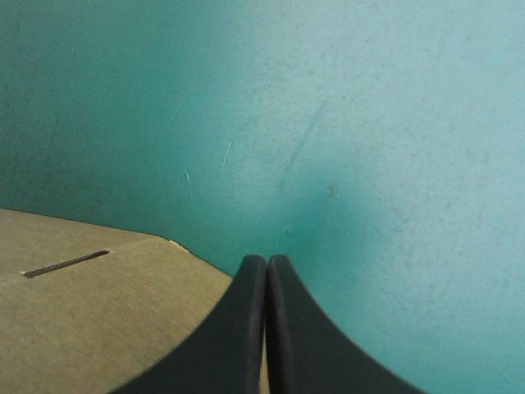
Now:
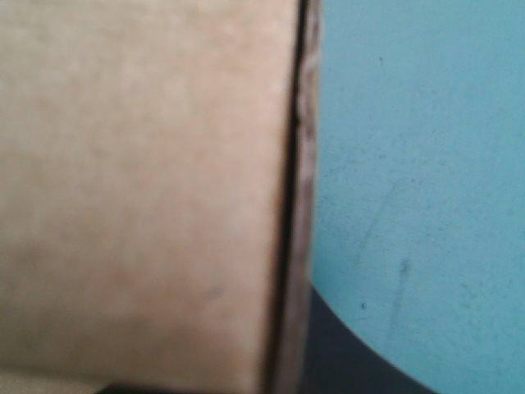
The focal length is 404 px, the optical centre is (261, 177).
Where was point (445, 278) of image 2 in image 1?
[373, 201]
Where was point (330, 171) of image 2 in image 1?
[255, 90]
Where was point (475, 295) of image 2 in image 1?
[406, 218]
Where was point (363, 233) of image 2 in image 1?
[289, 156]
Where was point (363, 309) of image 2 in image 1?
[288, 233]
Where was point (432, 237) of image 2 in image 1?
[362, 158]
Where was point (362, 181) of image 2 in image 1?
[289, 100]
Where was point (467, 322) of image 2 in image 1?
[396, 247]
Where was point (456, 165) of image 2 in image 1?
[391, 77]
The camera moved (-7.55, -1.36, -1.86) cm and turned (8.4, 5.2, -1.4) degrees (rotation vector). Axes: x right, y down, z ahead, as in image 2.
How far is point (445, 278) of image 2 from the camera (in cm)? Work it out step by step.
In image 1: (373, 201)
Lens distortion: small
Without the rotation = (373, 201) rotated by (-8.4, -5.2, 1.4) degrees = (335, 263)
Disparity in x = 335 − 445 = -110 px
Pixels from centre = 335 − 261 = 74 px
Depth = (focal length × move right − pixels from centre × move ahead) / disparity = (404 × (-7.55) − 74 × (-1.86)) / (-110) = (-3050.2 − (-137.64)) / (-110) = -2912.56 / (-110) = 26.5 cm
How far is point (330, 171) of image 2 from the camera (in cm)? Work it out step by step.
In image 1: (255, 90)
Lens distortion: small
Without the rotation = (255, 90) rotated by (-8.4, -5.2, 1.4) degrees = (220, 150)
Disparity in x = 220 − 330 = -110 px
Pixels from centre = 220 − 261 = -41 px
Depth = (focal length × move right − pixels from centre × move ahead) / disparity = (404 × (-7.55) − (-41) × (-1.86)) / (-110) = (-3050.2 − 76.26) / (-110) = -3126.46 / (-110) = 28.4 cm
